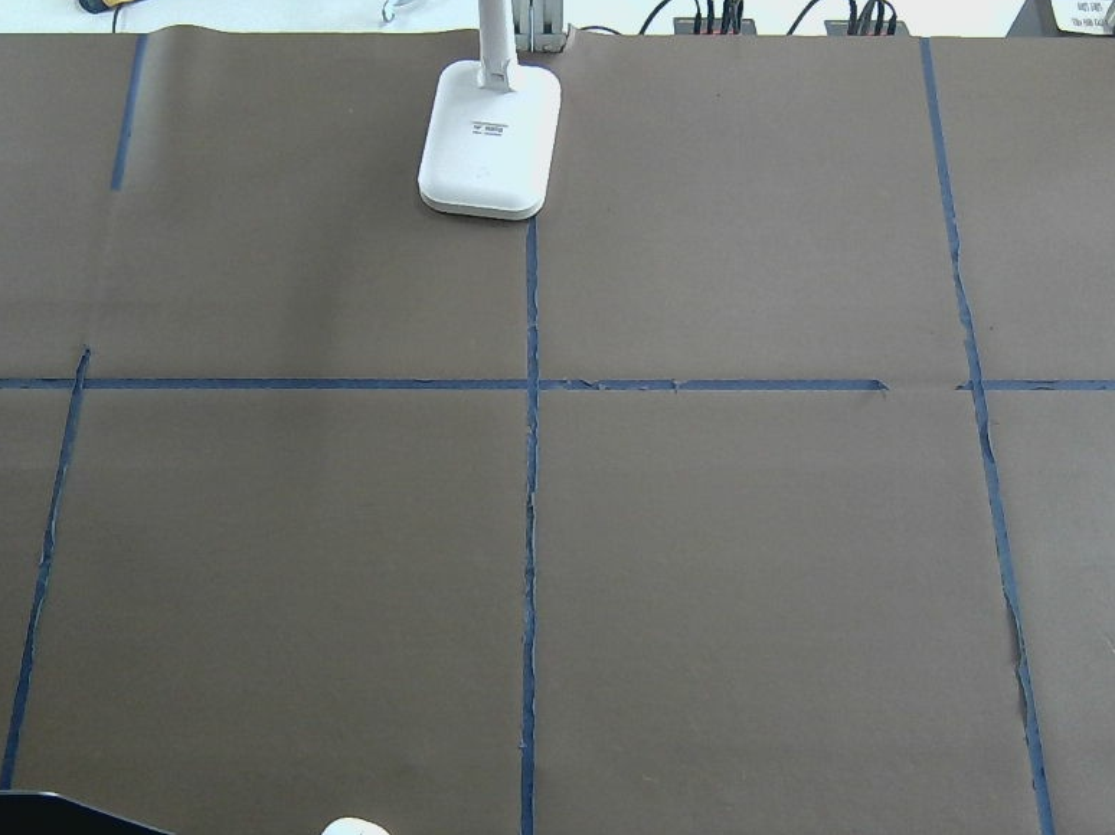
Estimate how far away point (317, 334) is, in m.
0.913
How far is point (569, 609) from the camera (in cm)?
82.3
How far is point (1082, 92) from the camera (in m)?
1.023
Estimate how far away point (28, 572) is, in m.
0.828
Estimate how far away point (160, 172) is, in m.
0.971
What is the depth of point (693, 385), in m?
0.896
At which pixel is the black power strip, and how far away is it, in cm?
(732, 17), 110.9 cm
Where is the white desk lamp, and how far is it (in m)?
(487, 151), 0.957 m
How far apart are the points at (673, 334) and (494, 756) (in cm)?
40.5
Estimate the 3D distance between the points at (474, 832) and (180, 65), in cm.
80.2
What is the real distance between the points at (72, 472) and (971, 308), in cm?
81.4
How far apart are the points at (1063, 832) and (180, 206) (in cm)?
93.4
